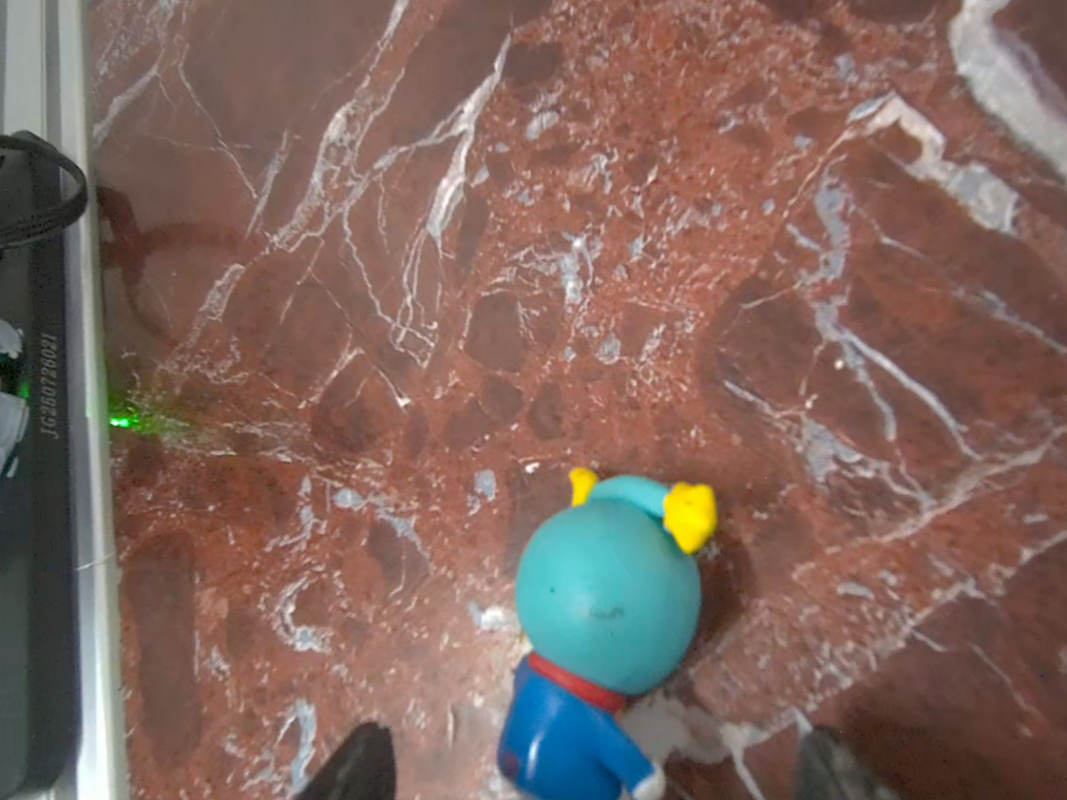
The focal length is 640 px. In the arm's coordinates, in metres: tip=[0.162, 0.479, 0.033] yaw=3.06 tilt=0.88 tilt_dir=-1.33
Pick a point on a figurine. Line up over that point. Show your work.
Figurine: at (611, 589)
Going straight down, the gripper lands at: (577, 753)
Gap right in the picture ≈ 0.007 m
Gap up in the picture ≈ 0.022 m
Picture right, in the arm's axes = (cos(yaw), sin(yaw)) = (cos(3.06), sin(3.06)) = (-0.997, 0.082)
Picture up, in the arm's axes = (-sin(yaw), cos(yaw)) = (-0.082, -0.997)
Move = gap right × picture right + gap up × picture up = 0.007 × (-0.997, 0.082) + 0.022 × (-0.082, -0.997) = (-0.009, -0.021) m
Target = tip + move = (0.162, 0.479) + (-0.009, -0.021) = (0.153, 0.458) m
Length of the move = √((-0.009)² + (-0.021)²) = 0.023 m
Lined up already (within 0.02 m)? 0.023 ≥ 0.02, so no
